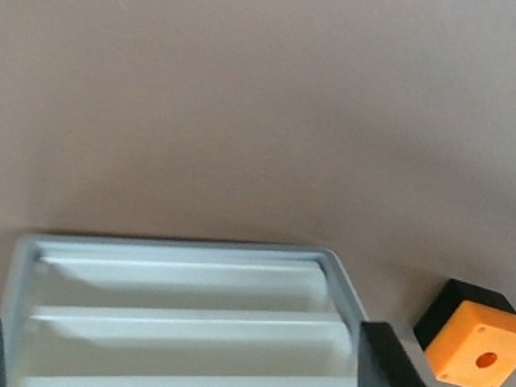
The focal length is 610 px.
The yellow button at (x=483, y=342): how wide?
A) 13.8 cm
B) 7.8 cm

B) 7.8 cm

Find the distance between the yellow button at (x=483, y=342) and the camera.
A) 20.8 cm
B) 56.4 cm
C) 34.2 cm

B) 56.4 cm

